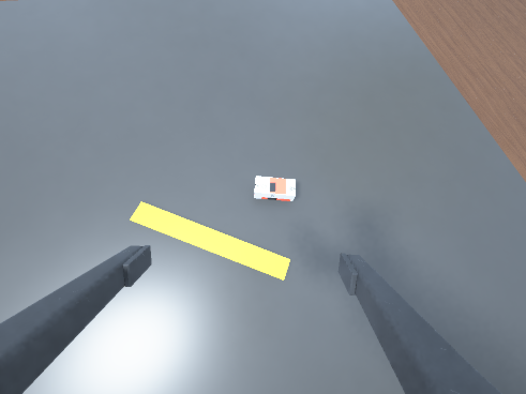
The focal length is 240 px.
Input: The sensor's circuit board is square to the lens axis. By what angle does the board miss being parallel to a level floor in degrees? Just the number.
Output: 21
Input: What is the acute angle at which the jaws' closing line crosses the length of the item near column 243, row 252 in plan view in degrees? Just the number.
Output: 18
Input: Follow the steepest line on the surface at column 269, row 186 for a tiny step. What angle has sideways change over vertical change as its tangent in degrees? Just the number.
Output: 90
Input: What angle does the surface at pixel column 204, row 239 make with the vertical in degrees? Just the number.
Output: 90
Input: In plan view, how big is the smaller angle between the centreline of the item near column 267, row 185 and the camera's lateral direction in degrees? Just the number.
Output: 4
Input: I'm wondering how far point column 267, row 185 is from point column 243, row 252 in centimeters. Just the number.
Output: 12.0
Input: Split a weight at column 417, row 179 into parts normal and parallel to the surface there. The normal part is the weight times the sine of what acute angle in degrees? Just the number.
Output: 90
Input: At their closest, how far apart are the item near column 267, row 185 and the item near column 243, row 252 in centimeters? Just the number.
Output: 8.0
